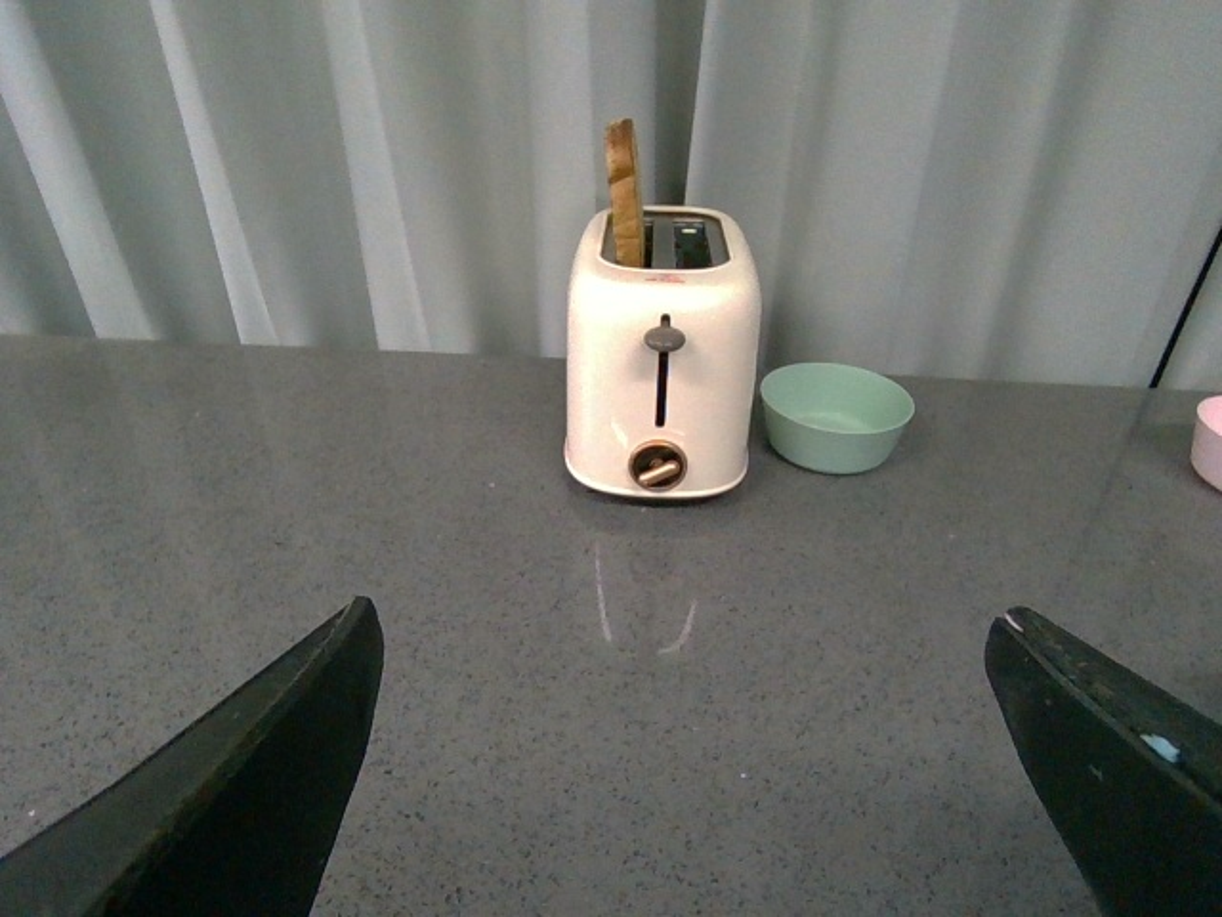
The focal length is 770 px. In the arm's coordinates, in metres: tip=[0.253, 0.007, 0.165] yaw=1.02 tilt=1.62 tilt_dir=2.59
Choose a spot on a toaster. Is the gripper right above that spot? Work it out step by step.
Toaster: at (663, 352)
Where the gripper would land: below the image
Offset right in the image ≈ 0.026 m
Offset up in the image ≈ 0.360 m
Image right, in the arm's axes = (cos(yaw), sin(yaw)) = (cos(1.02), sin(1.02)) = (0.523, 0.852)
Image up, in the arm's axes = (-sin(yaw), cos(yaw)) = (-0.852, 0.523)
Move = offset right × image right + offset up × image up = 0.026 × (0.523, 0.852) + 0.360 × (-0.852, 0.523) = (-0.293, 0.210) m
Target = tip + move = (0.253, 0.007) + (-0.293, 0.210) = (-0.040, 0.217) m
Distance to move = √((-0.293)² + 0.210²) = 0.360 m
Lined up (within 0.02 m)? 0.360 ≥ 0.02, so no
